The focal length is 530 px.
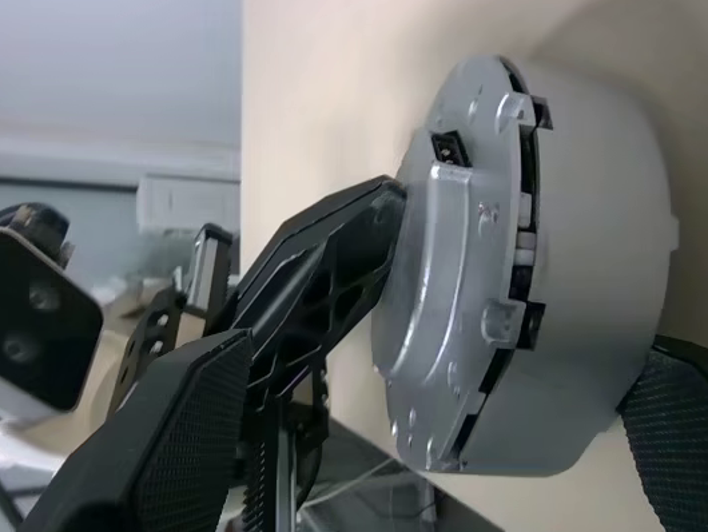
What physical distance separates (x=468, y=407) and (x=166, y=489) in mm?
45

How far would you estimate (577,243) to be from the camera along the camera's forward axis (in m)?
0.07

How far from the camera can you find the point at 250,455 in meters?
0.14

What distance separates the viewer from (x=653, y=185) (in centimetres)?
7.9

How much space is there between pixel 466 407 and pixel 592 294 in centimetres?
2.5

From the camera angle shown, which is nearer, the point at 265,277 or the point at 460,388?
the point at 460,388

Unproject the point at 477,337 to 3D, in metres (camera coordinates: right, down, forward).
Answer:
(0.019, 0.011, 0.080)

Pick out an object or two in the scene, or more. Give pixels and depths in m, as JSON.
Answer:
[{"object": "motor housing", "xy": [585, 274], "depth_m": 0.075}]

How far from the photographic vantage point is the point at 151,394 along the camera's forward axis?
0.229ft

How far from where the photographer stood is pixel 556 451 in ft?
0.30

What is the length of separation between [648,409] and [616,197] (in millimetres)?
33

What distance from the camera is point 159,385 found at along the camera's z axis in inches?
2.82

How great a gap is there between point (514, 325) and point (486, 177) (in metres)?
0.02

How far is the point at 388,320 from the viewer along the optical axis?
11.1 centimetres

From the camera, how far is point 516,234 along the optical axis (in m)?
0.07

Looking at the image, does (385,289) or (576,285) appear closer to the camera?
(576,285)

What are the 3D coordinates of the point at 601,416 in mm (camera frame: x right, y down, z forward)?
(41, 25, 84)
